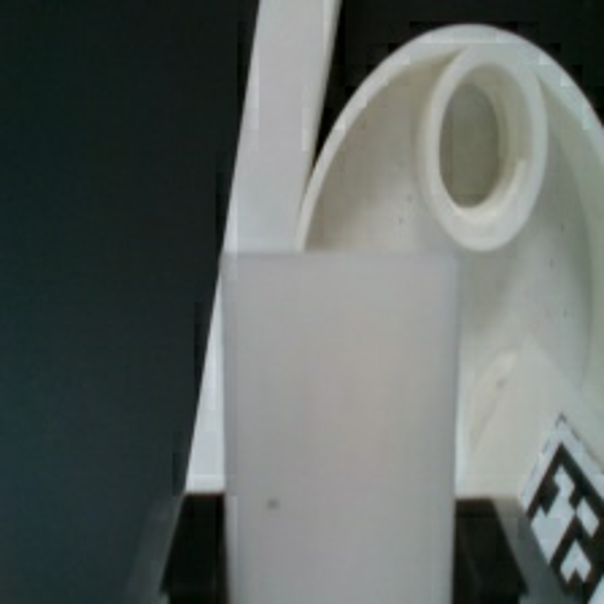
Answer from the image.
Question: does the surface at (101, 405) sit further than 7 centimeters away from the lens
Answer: Yep

